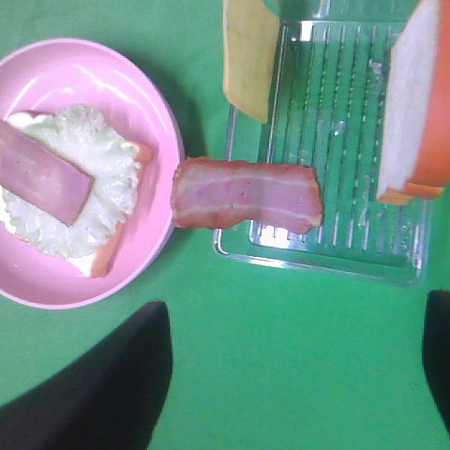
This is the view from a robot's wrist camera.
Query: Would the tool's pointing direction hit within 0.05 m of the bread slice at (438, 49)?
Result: no
